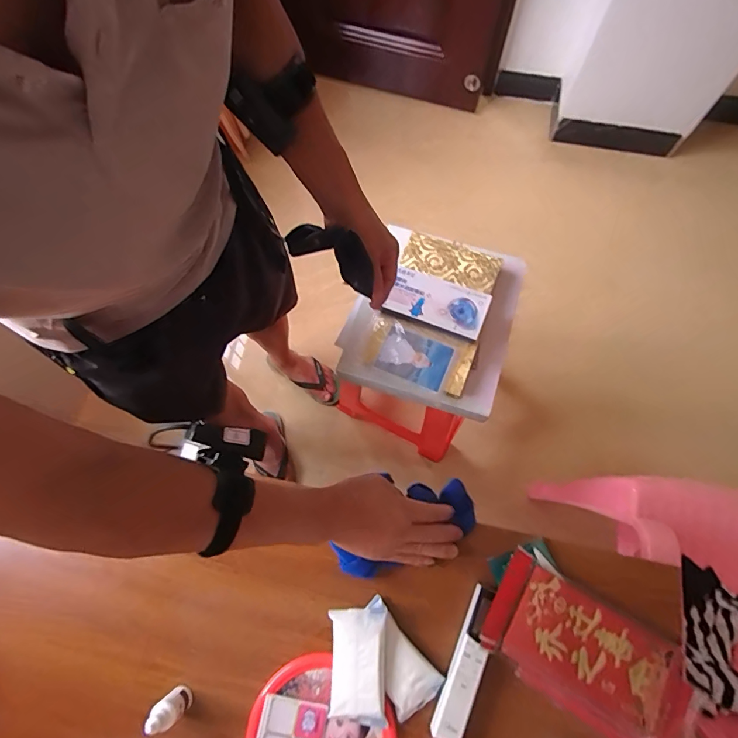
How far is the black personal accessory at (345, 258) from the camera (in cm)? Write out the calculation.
Opposite edges: (286, 235), (373, 283)
Physical size ≈ 12.0 cm
Size in pixels = √((373 − 286)² + (283 − 235)²) = 99 px
Focal length ≈ 430 px
Depth = focal length × physical size / size in pixels = 430 × 12.0 / 99 = 52.1 cm
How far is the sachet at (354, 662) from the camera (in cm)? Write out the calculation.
Opposite edges: (374, 597), (373, 728)
Physical size ≈ 13.8 cm
Size in pixels = √((374 − 373)² + (728 − 597)²) = 131 px
Depth = focal length × physical size / size in pixels = 430 × 13.8 / 131 = 45.3 cm
